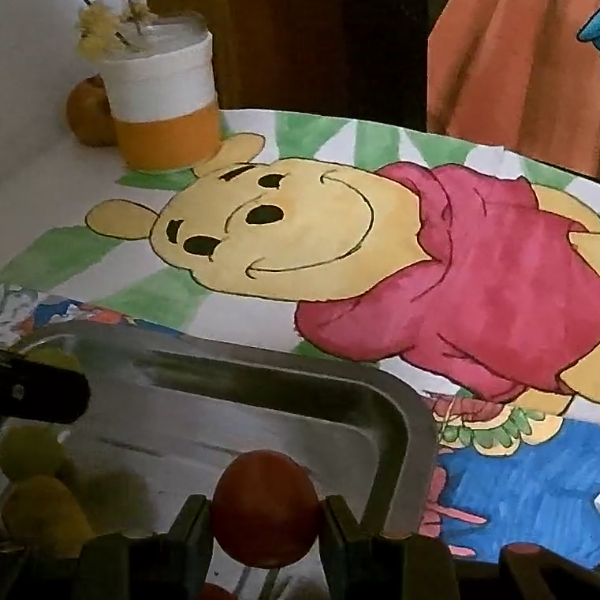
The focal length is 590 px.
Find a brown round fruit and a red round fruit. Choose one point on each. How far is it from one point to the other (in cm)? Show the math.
Brown round fruit: pixel (90, 119), depth ≈ 44.3 cm
Red round fruit: pixel (265, 507), depth ≈ 13.7 cm
Difference across the image ≈ 28.0 cm
Depth difference = 44.3 − 13.7 = 30.6 cm
Distance = √(difference across the image² + depth difference²) = √(28.0² + 30.6²) = 41.5 cm
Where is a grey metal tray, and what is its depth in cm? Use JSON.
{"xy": [177, 404], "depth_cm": 25.1}
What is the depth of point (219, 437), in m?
0.235
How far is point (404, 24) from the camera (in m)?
0.546
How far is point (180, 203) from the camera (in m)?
0.383
